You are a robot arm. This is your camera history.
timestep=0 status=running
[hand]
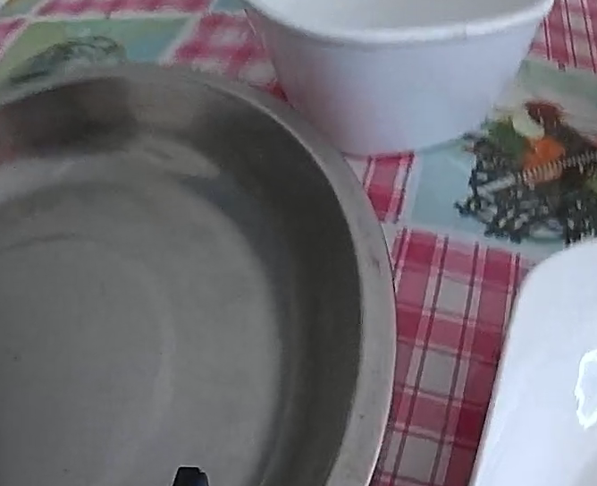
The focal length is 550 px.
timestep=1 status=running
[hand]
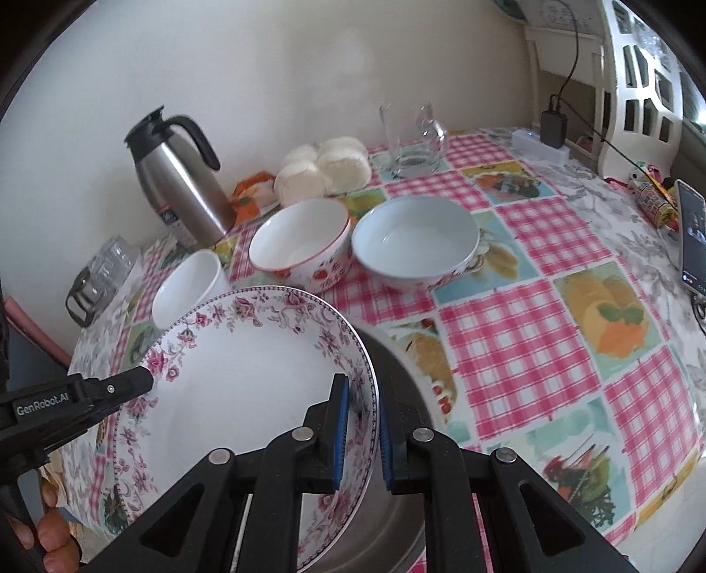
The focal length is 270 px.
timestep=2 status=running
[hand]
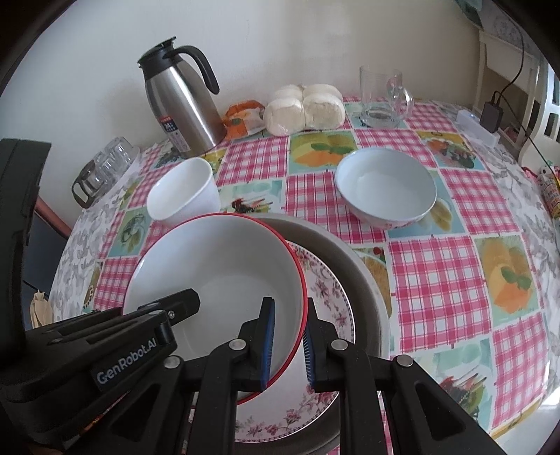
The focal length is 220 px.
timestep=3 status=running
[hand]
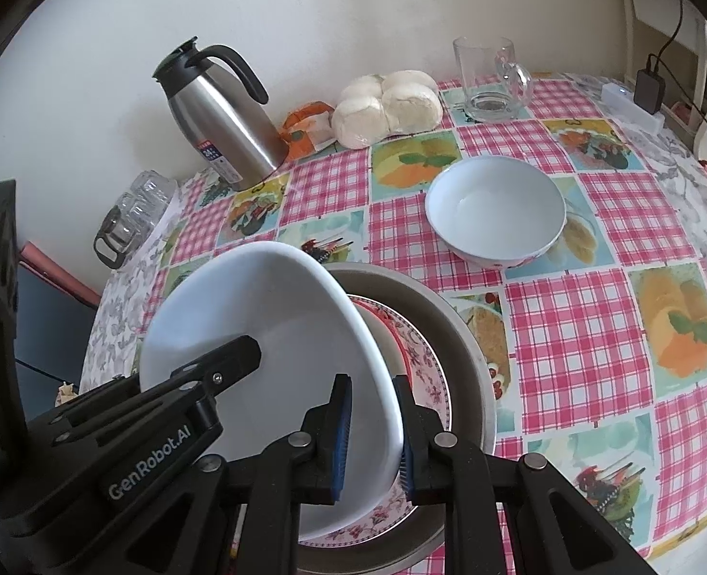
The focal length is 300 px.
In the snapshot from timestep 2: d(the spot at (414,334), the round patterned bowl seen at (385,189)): 6.4 inches
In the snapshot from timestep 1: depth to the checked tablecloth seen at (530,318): 8.2 inches
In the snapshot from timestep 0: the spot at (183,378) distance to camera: 5.8 inches
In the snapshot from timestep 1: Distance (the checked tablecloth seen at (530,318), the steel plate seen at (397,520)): 7.7 inches
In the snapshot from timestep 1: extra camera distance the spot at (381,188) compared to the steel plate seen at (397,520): 10.5 inches
